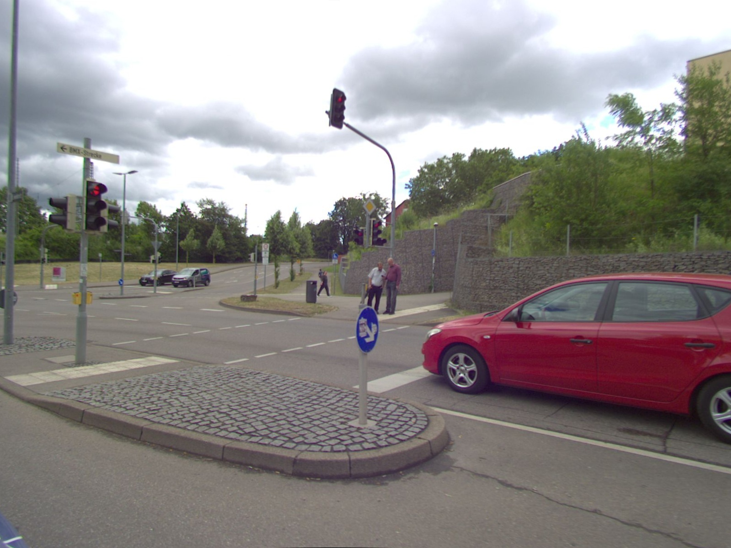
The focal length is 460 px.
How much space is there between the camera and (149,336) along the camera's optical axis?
1059 cm

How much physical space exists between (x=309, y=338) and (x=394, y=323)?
3475mm

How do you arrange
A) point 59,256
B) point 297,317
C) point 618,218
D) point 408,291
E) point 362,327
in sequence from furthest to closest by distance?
point 59,256 → point 408,291 → point 618,218 → point 297,317 → point 362,327

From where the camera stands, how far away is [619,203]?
46.4ft

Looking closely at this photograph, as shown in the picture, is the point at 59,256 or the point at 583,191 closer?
the point at 583,191

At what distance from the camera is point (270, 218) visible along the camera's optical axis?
37.9m

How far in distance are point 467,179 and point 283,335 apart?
67829 mm

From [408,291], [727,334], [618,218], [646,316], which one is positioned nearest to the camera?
[727,334]

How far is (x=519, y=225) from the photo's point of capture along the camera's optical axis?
64.0 feet

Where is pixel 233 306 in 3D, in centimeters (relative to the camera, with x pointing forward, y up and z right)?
(1895, -135, -559)

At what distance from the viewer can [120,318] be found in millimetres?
14910

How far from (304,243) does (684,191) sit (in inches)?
1675

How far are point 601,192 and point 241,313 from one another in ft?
41.4

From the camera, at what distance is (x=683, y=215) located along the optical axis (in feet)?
43.9

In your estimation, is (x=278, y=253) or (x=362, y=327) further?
(x=278, y=253)

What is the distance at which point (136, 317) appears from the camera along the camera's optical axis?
49.6 feet

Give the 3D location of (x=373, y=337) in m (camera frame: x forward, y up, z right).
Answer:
(10.15, -1.37, 0.17)

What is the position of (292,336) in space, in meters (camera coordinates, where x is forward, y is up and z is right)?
(10.39, -1.41, -1.69)

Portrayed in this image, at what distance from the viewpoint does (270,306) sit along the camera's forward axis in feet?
56.4

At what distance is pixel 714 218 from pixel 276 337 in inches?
472

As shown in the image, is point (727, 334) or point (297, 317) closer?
point (727, 334)

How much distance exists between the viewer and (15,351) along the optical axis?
7991mm

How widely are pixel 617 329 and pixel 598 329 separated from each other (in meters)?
0.17
